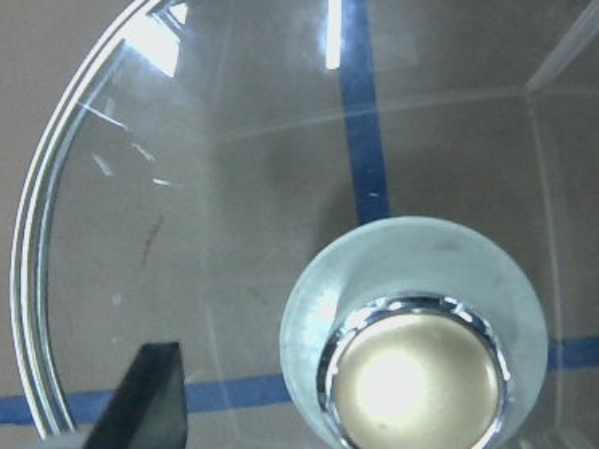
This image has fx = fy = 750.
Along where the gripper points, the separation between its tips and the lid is three inches.
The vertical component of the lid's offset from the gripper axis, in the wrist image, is one inch up.
